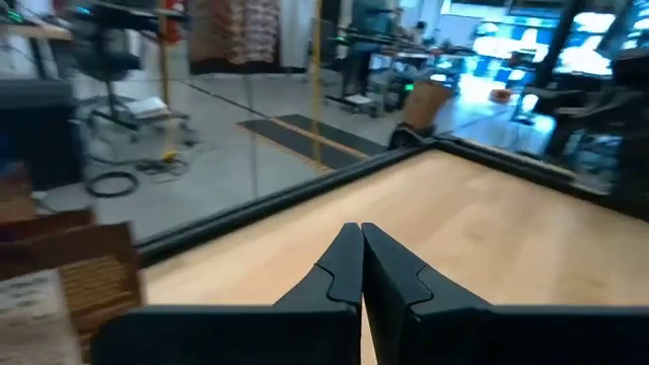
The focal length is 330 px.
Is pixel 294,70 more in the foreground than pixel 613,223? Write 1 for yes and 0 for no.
0
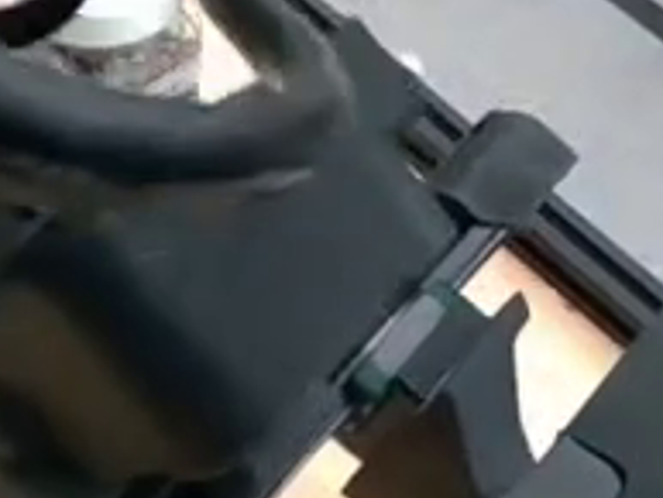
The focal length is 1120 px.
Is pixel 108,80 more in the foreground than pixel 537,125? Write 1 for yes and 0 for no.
0
